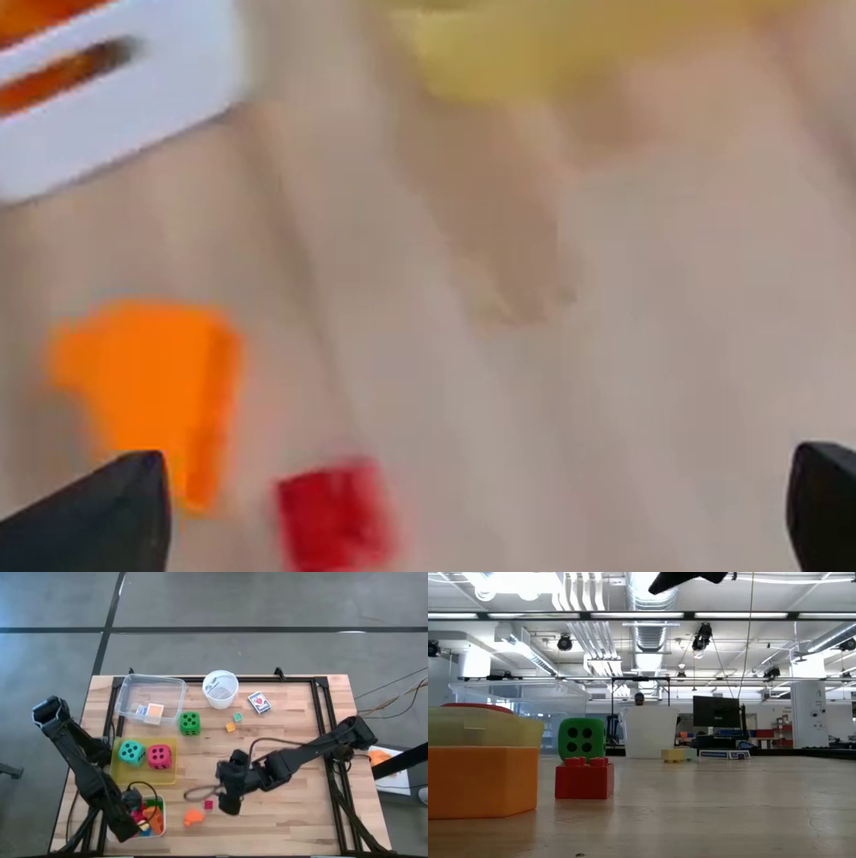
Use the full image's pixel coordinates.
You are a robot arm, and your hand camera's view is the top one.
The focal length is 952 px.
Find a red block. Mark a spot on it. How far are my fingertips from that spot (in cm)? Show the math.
Where the fingertips would meet: at (504, 503), depth: about 10.9 cm
Red block: at (335, 521), depth: about 29.0 cm
Forward = object depth - fingertip depth = 29.0 - 10.9 = 18.1 cm
Right of the fingertips: about -3.4 cm
Down from the fingertips: about 3.6 cm
Straight-line distance = sqrt(forward^2 + right^2 + down^2) = sqrt(18.1^2 + (-3.4)^2 + 3.6^2) = 18.8 cm
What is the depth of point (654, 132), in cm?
33.6
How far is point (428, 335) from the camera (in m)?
0.323
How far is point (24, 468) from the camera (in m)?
0.326
